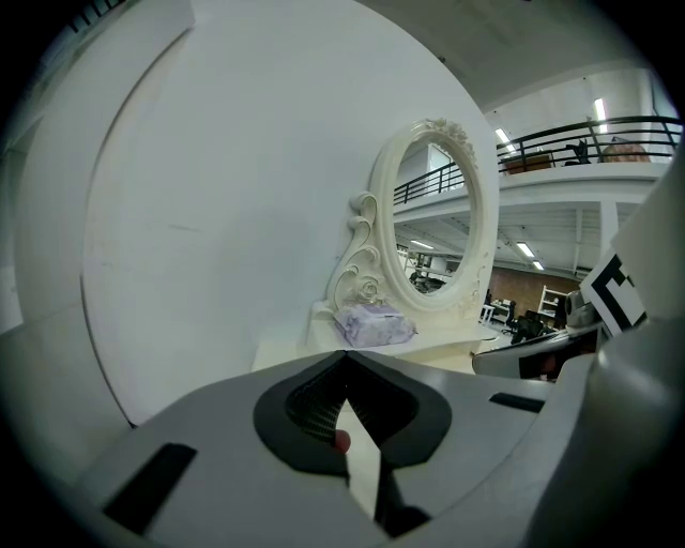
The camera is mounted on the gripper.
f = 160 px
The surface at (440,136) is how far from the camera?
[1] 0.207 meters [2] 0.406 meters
2
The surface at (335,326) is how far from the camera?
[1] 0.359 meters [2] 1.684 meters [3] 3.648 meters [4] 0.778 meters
1
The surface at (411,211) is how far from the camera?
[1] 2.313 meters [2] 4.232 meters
2
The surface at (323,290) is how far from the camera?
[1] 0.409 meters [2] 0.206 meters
1
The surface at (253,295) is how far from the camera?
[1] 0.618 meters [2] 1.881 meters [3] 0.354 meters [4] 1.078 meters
3
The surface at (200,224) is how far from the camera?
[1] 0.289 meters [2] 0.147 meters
1
